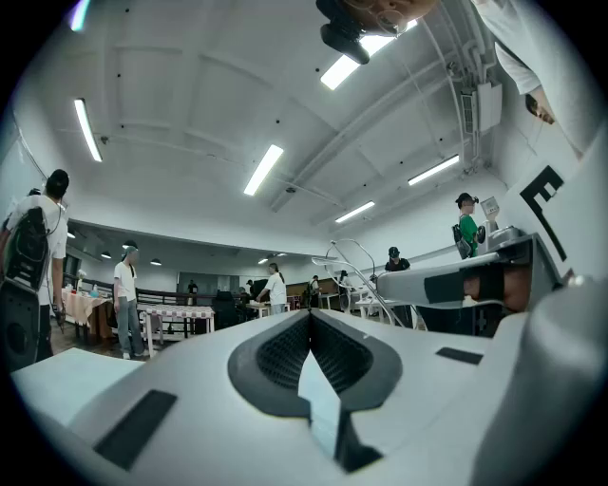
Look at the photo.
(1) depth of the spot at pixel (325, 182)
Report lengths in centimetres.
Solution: 362.3 centimetres.
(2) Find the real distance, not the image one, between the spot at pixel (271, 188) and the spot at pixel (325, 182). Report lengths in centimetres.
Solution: 143.6 centimetres.
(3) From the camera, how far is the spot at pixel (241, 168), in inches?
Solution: 112.7 inches.
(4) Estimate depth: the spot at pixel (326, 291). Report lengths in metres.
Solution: 5.334 metres.
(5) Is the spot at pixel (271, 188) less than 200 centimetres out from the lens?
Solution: Nope.
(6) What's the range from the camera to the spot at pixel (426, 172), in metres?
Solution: 2.674 metres.
